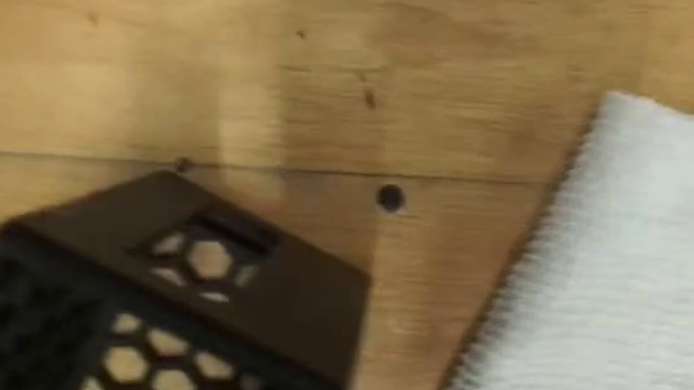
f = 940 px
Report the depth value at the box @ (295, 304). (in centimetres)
23.6 centimetres from the camera.
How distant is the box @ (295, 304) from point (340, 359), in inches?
It comes to 1.2 inches.
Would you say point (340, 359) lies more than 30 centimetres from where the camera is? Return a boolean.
False
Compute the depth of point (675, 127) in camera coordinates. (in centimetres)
30.8 centimetres, roughly.
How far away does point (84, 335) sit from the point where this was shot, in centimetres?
Point (84, 335) sits about 31.0 centimetres away.
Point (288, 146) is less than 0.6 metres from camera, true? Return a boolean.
True
